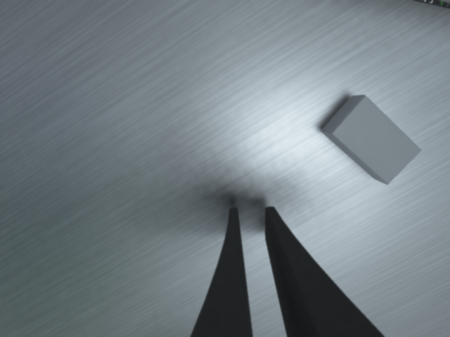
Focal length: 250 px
[request] How much approach distance remains between the fingertips and the spot at x=421, y=189?
[reply] 0.9 cm
[request] Which way is the spot at x=335, y=174 from the hand, and how far along each of the hand's axes?
[reply] right: 3.9 cm / up: 2.1 cm / forward: 0.8 cm
[request] Tell me whether the hand should shift up or down, as the wrist camera sees it, to point at the spot at x=421, y=189.
[reply] up
[request] how much left or right till im lined up with the block at x=370, y=139
[reply] right: 4.7 cm
[request] Is the closest approach of the TCP's axis to the spot at x=281, y=182 within 4 cm?
[reply] yes
[request] does the gripper need to shift right to line up with the spot at x=421, y=189
[reply] yes
